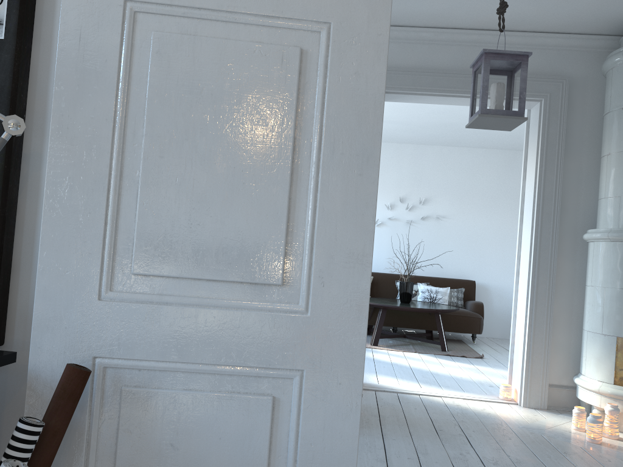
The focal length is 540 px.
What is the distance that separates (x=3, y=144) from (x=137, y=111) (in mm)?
268

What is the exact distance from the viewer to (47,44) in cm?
126

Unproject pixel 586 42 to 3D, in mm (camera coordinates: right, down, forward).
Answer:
(2059, -1508, 4043)

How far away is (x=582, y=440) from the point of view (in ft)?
10.9

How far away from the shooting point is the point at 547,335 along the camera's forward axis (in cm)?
403

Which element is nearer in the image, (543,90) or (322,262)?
(322,262)

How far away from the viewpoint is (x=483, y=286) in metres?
8.01

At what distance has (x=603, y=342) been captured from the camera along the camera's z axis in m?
3.61

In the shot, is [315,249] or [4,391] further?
[4,391]

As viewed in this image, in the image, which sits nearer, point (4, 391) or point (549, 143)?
point (4, 391)

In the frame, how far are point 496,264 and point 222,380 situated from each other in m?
7.50

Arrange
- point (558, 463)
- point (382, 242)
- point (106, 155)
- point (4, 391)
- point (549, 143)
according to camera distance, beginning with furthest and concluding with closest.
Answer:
point (382, 242), point (549, 143), point (558, 463), point (4, 391), point (106, 155)

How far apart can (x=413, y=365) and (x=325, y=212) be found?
4.51 metres

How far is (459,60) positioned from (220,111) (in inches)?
140

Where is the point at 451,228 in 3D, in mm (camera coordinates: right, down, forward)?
(2090, -217, 8075)

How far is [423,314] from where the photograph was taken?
23.3ft

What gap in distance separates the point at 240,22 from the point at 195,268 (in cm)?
51

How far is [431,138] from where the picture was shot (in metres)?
7.75

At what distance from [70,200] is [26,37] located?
1.51 feet

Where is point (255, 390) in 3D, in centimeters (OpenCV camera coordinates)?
(-11, 30, 110)

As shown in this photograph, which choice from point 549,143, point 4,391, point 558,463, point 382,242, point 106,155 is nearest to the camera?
point 106,155

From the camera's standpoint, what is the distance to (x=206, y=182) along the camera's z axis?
1.09 meters

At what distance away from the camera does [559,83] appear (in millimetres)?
4075
